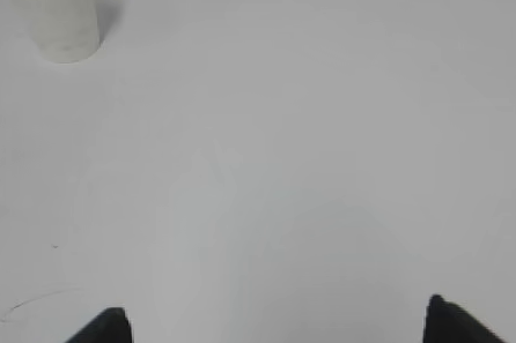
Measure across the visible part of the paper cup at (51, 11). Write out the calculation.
Actual size ≈ 5.8 cm
Opposite edges: (20, 16), (94, 6)
Apparent size = sqrt((94 - 20)^2 + (16 - 6)^2) = 75 px
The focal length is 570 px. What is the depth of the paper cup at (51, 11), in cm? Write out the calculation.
Distance from the camera = focal length * actual size / apparent size = 570 * 5.8 / 75 = 44.1 cm
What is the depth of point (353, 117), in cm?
45.6
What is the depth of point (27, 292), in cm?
36.2
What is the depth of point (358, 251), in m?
0.383
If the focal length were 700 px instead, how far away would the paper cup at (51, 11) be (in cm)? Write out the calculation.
Distance from the camera = focal length * actual size / apparent size = 700 * 5.8 / 75 = 54.1 cm
